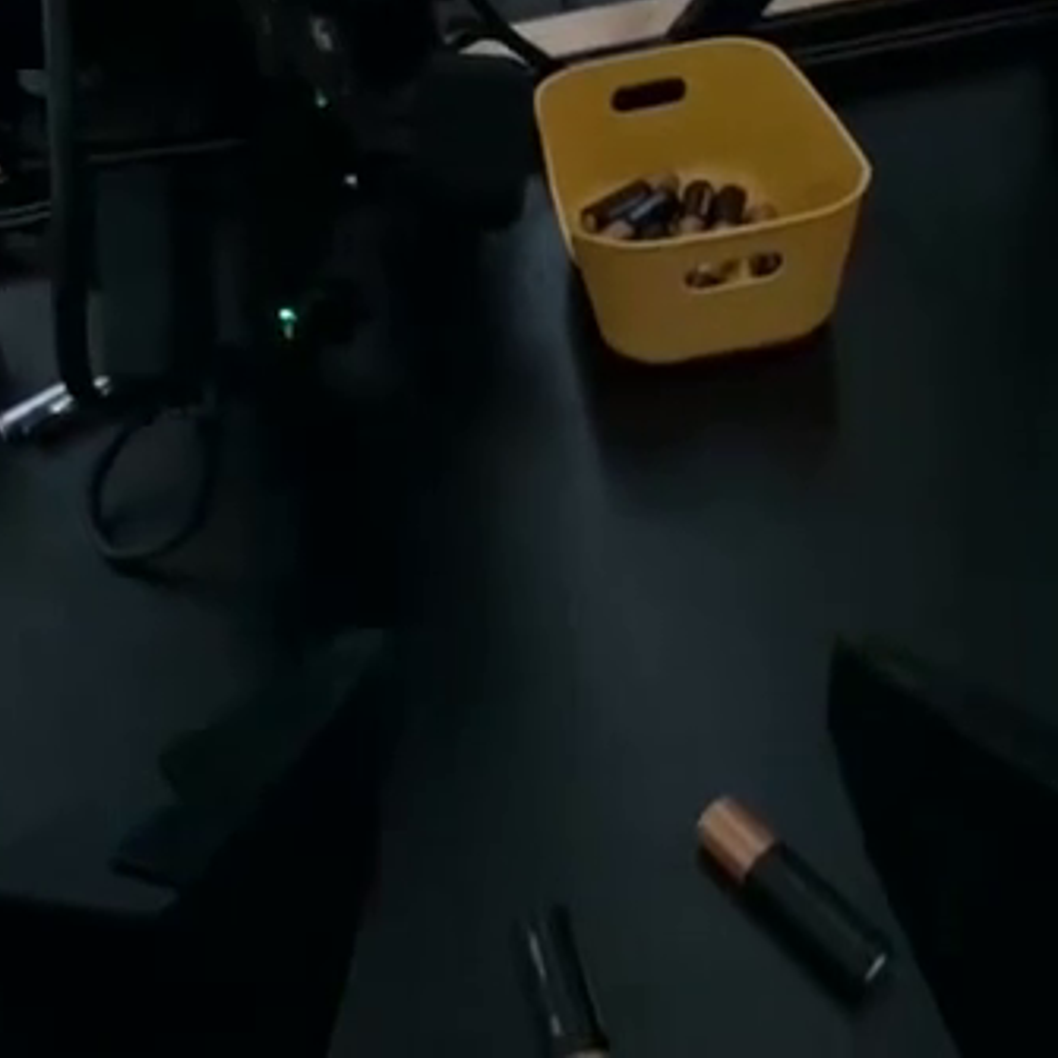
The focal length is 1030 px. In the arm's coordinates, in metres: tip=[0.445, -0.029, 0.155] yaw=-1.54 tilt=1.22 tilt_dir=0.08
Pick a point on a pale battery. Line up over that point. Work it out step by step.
Pale battery: pixel (39, 412)
Going straight down, the gripper lands: below the image
Error right in the image ~ -0.219 m
Error up in the image ~ 0.261 m
Image right, in the arm's axes = (cos(yaw), sin(yaw)) = (cos(-1.54), sin(-1.54)) = (0.031, -1.000)
Image up, in the arm's axes = (-sin(yaw), cos(yaw)) = (1.000, 0.031)
Move = error right * image right + error up * image up = -0.219 * (0.031, -1.000) + 0.261 * (1.000, 0.031) = (0.254, 0.227) m
New position = tip + move = (0.445, -0.029) + (0.254, 0.227) = (0.699, 0.198) m
Length of the move = sqrt(0.254**2 + 0.227**2) = 0.341 m
Lined up before the move (within 0.02 m)? 0.341 >= 0.02, so no
